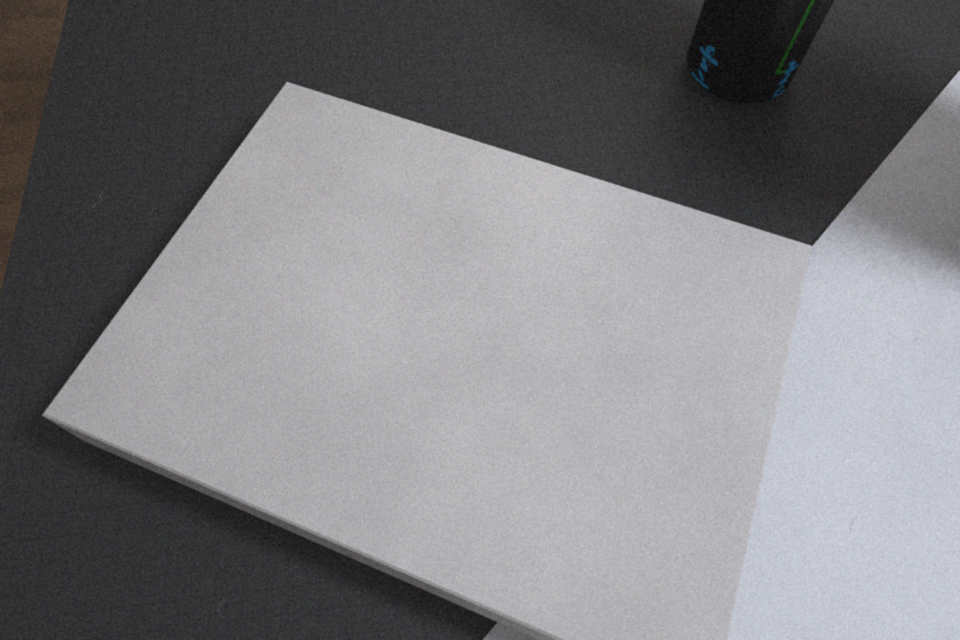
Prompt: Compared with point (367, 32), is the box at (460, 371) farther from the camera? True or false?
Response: false

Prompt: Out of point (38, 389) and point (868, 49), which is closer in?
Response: point (38, 389)

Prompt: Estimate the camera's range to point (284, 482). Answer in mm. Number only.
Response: 220

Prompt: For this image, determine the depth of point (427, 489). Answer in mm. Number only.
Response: 219

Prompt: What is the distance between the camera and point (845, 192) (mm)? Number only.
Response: 314

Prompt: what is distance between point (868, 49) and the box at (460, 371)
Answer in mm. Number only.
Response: 288

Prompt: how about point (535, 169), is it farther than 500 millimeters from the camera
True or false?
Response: false

